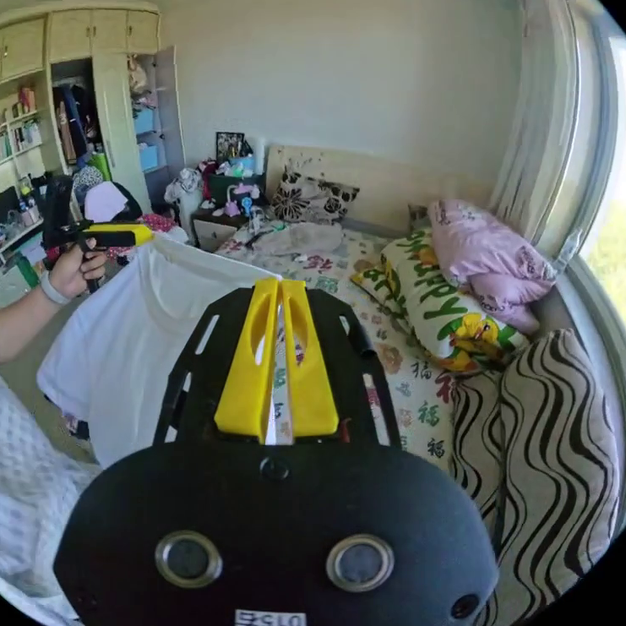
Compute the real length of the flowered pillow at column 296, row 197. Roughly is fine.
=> It comes to about 0.54 metres.
